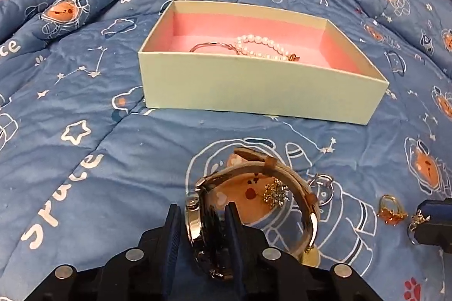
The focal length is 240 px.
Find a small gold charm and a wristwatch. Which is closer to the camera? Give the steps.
Small gold charm: pixel (275, 196), depth ≈ 13.3 cm
Wristwatch: pixel (204, 223), depth ≈ 9.9 cm
Comparison: 9.9 < 13.3
Answer: wristwatch
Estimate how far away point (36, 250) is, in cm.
9.4
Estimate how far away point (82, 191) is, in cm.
12.3
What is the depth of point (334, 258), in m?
0.104
